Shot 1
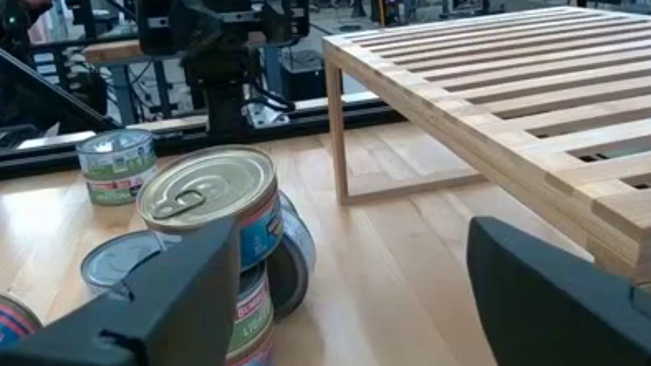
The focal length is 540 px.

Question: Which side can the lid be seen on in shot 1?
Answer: Left

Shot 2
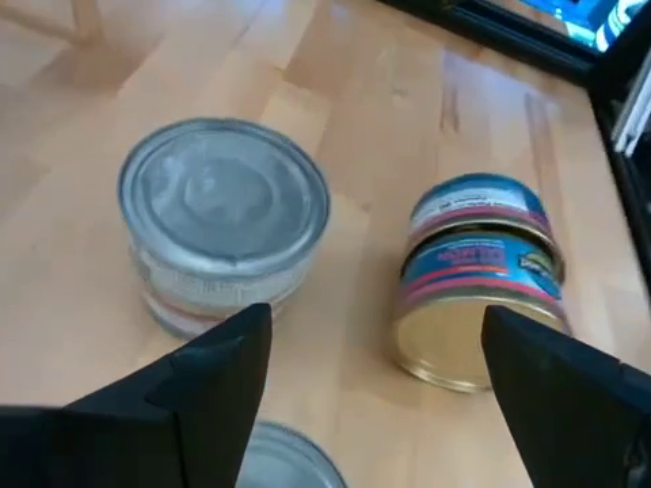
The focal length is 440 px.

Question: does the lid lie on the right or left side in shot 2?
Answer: Left

